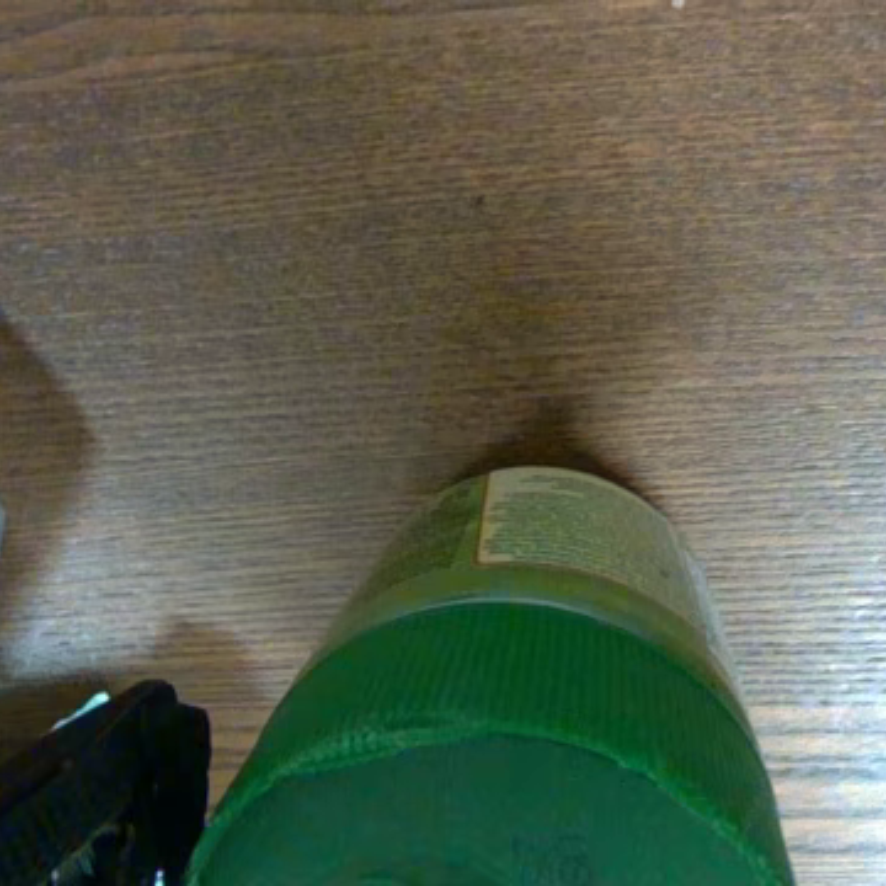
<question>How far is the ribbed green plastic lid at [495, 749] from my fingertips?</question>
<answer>2.6 cm</answer>
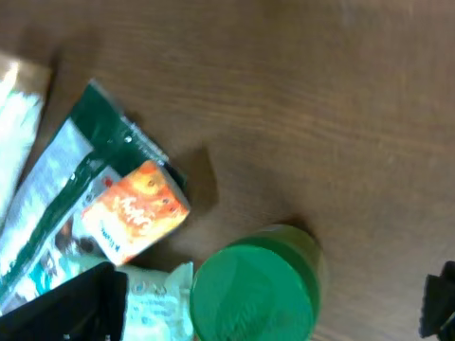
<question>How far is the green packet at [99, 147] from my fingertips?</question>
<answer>24.1 cm</answer>
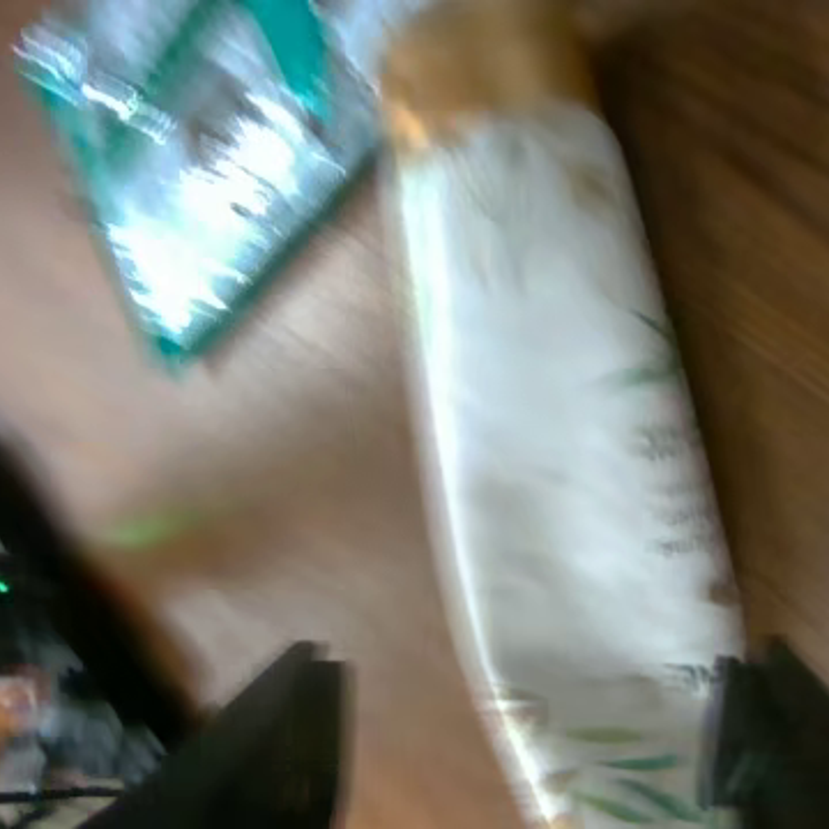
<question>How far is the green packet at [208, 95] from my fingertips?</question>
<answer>21.7 cm</answer>
